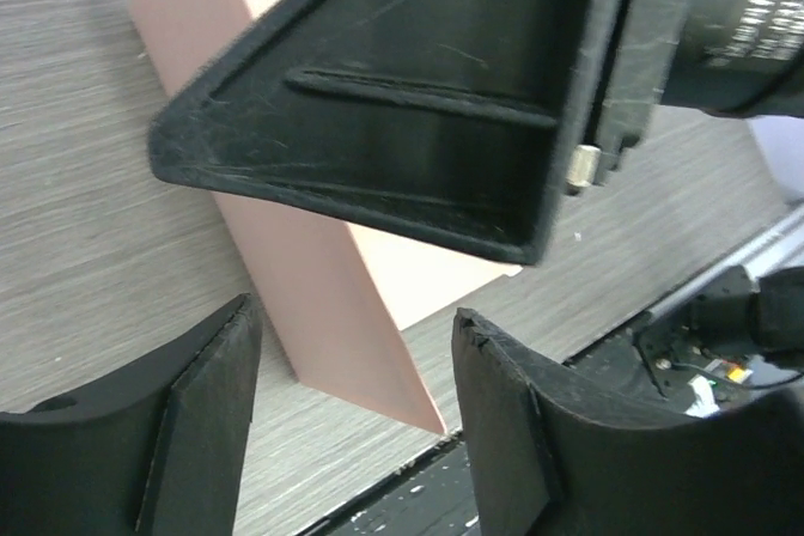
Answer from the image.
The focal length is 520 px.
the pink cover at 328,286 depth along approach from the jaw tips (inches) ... 3.0
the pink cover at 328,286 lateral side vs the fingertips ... left
